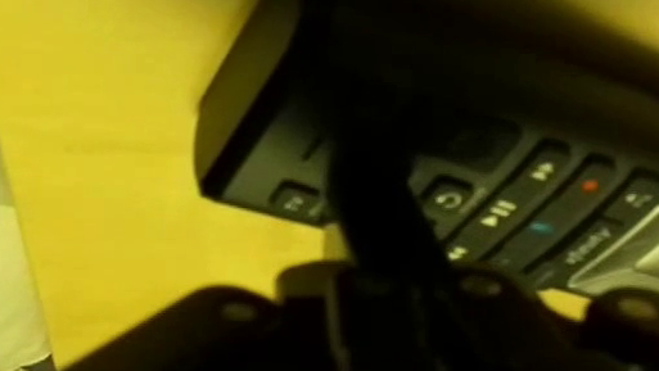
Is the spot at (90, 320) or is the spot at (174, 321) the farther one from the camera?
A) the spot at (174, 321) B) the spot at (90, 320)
B
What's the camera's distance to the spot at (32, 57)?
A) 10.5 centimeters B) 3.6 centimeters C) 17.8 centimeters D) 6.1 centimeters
C
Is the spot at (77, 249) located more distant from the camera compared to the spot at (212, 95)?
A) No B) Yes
B
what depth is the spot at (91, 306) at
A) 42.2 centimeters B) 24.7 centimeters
B
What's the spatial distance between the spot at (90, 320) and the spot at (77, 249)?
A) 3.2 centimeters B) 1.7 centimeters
A
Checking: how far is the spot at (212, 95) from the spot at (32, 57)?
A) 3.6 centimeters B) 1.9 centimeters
A
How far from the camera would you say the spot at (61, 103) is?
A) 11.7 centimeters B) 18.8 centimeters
B
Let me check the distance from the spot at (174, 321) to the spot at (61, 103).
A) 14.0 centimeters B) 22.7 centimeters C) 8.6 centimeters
C
